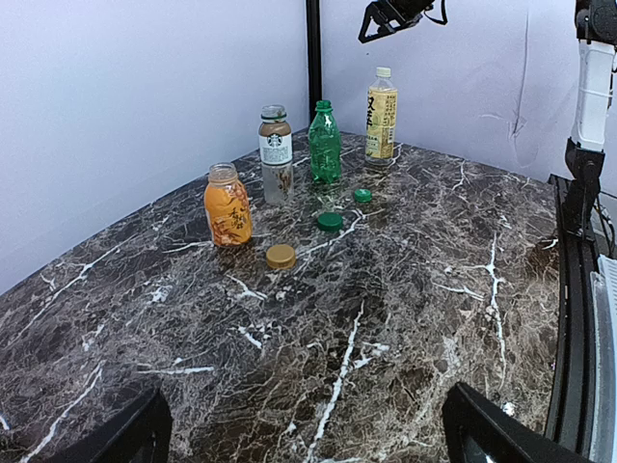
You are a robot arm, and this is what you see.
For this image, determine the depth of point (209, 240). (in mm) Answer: 495 millimetres
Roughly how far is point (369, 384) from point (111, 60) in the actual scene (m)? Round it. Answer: 0.64 metres
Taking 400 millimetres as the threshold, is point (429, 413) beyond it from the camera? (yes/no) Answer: no
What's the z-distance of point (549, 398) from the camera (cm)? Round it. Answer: 24 centimetres
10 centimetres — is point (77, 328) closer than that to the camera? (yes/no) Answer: no
